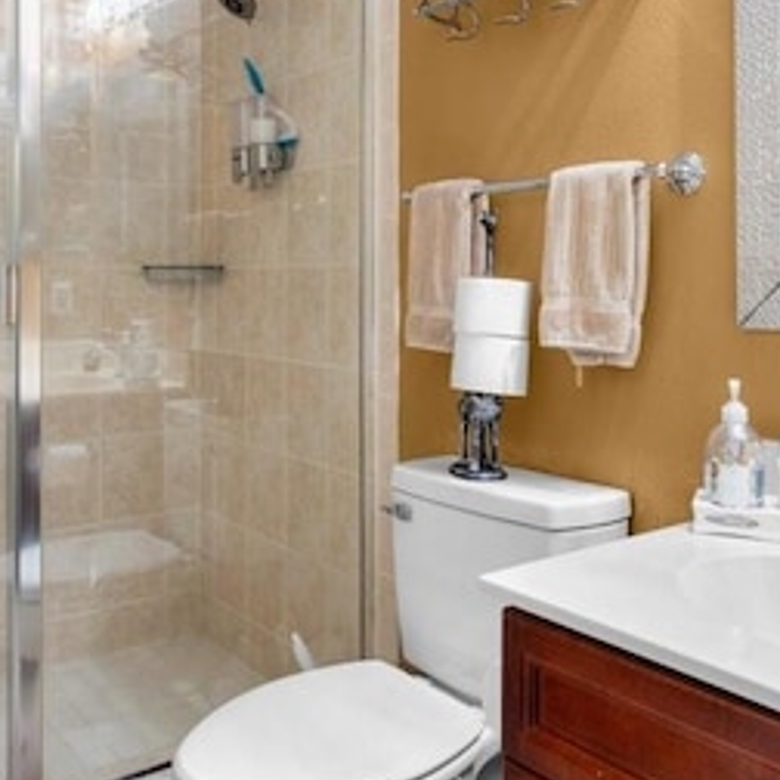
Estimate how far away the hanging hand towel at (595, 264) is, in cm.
147.1
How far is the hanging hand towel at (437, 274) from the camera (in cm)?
179.9
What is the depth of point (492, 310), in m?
1.587
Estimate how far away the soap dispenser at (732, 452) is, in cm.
123.4
